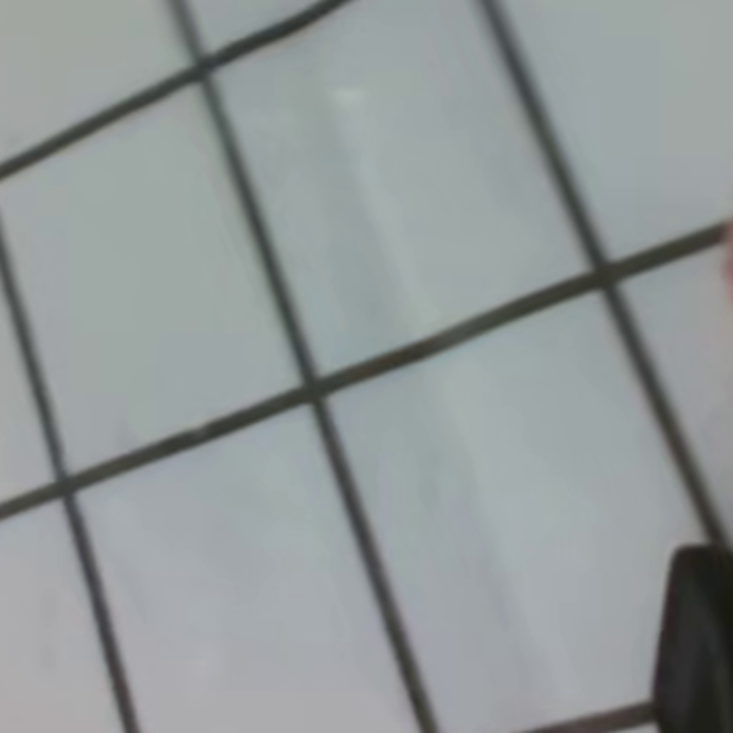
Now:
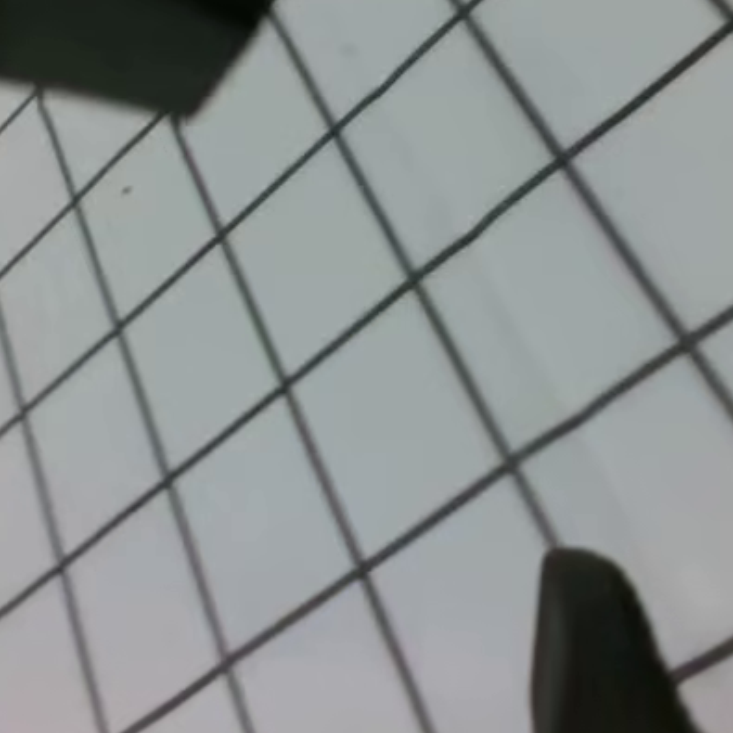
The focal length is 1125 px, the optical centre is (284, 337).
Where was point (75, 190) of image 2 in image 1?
out of view
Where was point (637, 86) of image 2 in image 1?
out of view
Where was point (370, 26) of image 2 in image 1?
out of view
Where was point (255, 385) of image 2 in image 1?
out of view
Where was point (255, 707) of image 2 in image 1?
out of view
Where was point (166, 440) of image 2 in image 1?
out of view
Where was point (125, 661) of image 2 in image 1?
out of view
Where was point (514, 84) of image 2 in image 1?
out of view
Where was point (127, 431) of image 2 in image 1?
out of view
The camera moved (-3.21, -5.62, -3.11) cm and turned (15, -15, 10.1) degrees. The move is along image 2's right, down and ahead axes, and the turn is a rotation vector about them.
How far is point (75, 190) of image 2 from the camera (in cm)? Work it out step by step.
Same point in image 1: out of view, so can't triangulate
Estimated depth ≈ 31.9 cm
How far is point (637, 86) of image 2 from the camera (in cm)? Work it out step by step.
Same point in image 1: out of view, so can't triangulate
Estimated depth ≈ 21.9 cm
